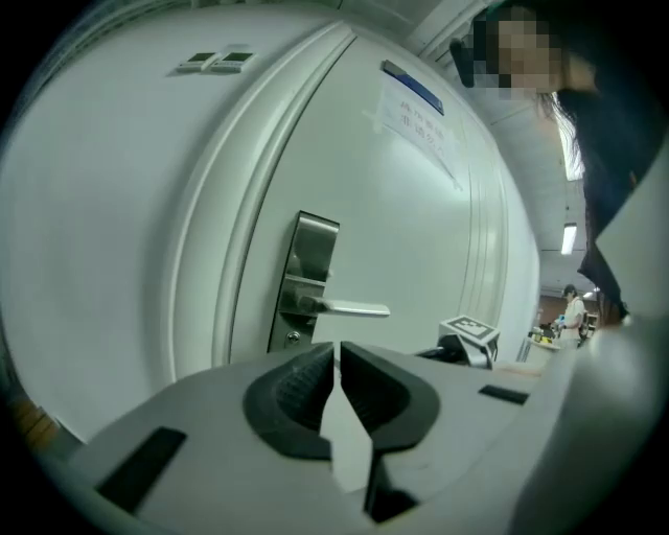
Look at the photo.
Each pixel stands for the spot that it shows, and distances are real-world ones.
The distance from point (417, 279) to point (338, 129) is 0.36 meters.
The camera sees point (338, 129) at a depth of 0.25 meters.
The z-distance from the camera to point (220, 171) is 0.18 meters.
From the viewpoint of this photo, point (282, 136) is 0.22 meters away.
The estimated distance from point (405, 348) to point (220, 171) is 0.49 meters.
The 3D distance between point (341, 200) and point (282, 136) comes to 0.15 meters.
